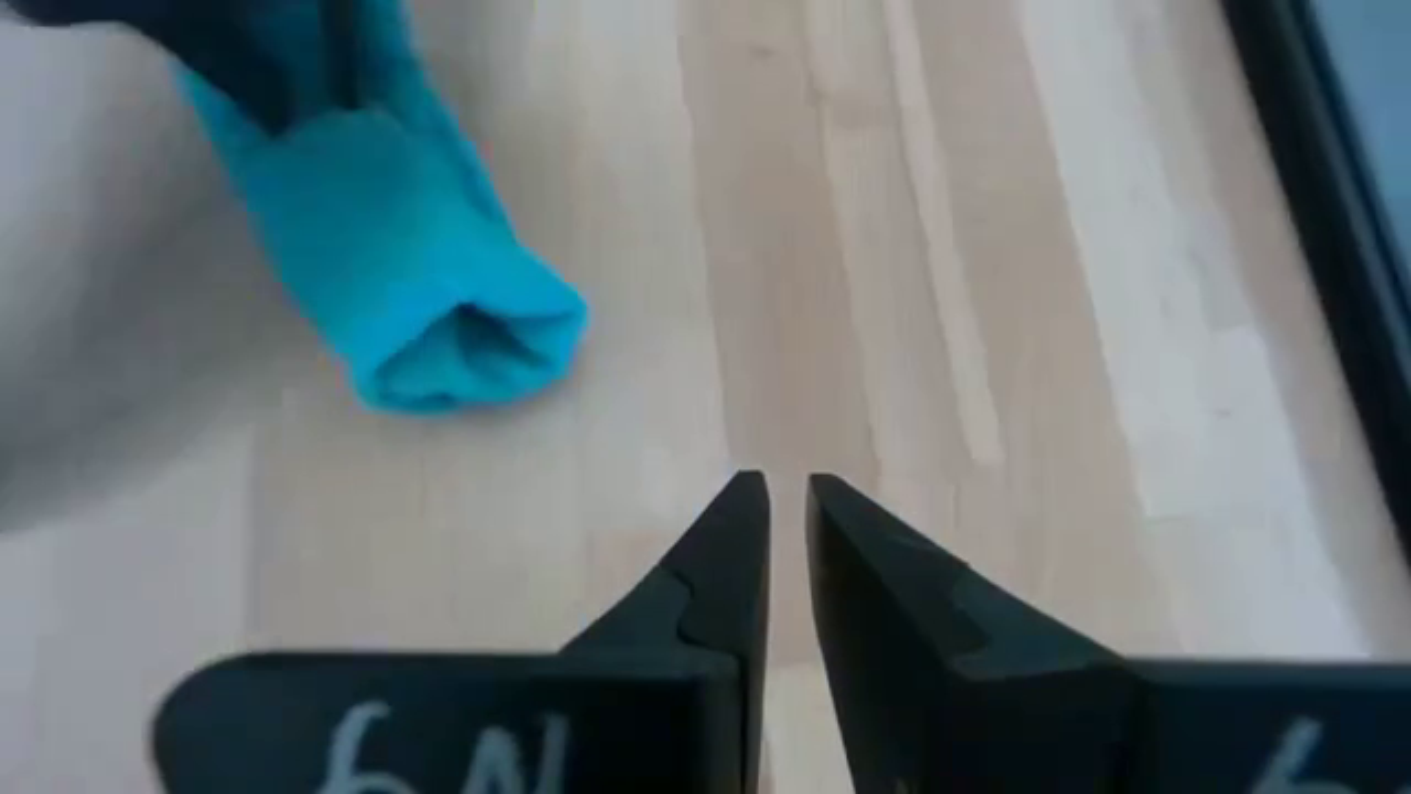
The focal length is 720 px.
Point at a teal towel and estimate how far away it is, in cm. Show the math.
Location: (448, 318)
Edges: (281, 274), (474, 154)
Apparent size = √((474 - 281)² + (274 - 154)²) = 227 px
Real size ≈ 6.7 cm
Depth = focal length · real size / apparent size = 720 · 6.7 / 227 = 21.3 cm
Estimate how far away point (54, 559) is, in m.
0.19
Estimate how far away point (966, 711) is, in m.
0.06
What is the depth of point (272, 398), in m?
0.20
